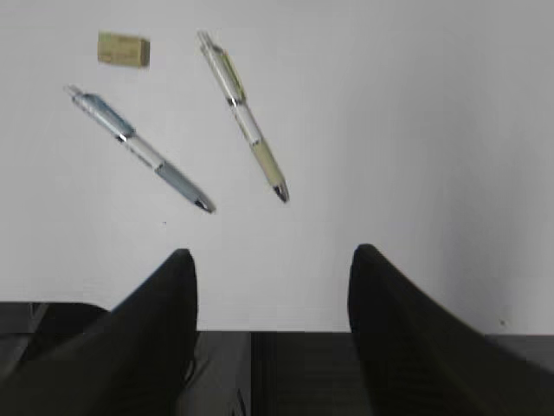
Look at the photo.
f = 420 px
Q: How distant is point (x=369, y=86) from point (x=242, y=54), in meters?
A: 0.099 m
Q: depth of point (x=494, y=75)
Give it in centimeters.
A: 32.3 cm
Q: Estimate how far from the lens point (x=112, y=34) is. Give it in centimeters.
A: 30.6 cm
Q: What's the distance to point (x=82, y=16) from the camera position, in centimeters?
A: 31.5 cm
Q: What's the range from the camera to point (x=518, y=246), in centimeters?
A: 34.6 cm
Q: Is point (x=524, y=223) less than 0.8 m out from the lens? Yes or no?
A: Yes
